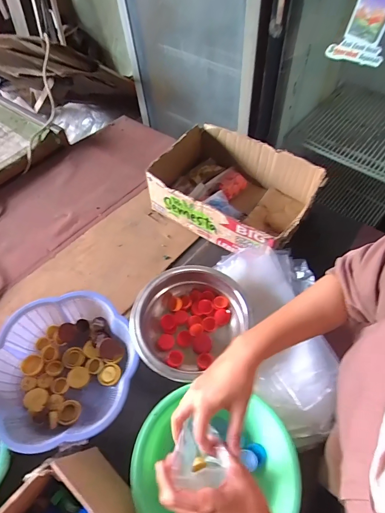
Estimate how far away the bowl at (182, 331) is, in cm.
61.4
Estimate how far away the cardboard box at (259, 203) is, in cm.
79.0
